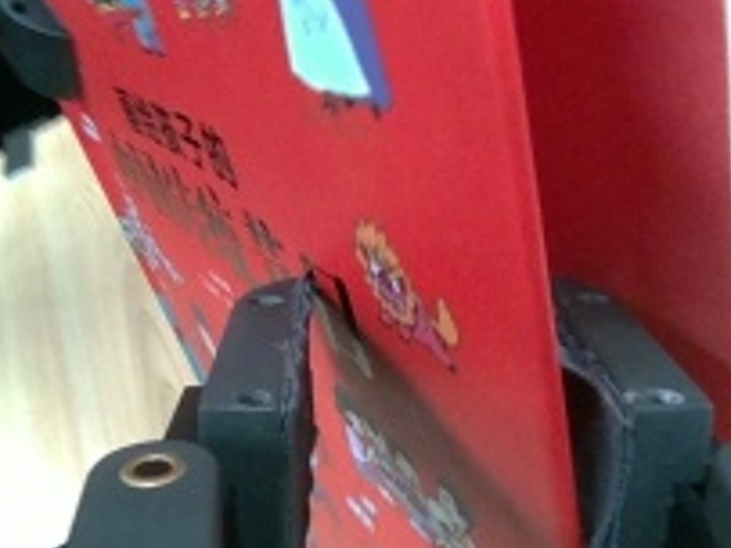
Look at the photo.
Q1. Estimate the real-world distance between the spot at pixel [484, 394] and the spot at pixel [408, 127]. Use a full sentence.
A1. The spot at pixel [484, 394] and the spot at pixel [408, 127] sit about 0.029 m from each other.

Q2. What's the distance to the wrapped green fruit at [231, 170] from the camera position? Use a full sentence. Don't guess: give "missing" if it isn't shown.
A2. missing

Q3. Point to the red book. Don't guess: give "missing" if it isn't shown.
A3. [315, 81]

Q4. How far does the spot at pixel [131, 272] lie from the point of view of this shot? Use a full sentence.
A4. From where the picture was taken, the spot at pixel [131, 272] is about 0.424 m away.

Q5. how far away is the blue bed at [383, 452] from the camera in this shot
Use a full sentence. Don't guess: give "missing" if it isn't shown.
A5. missing

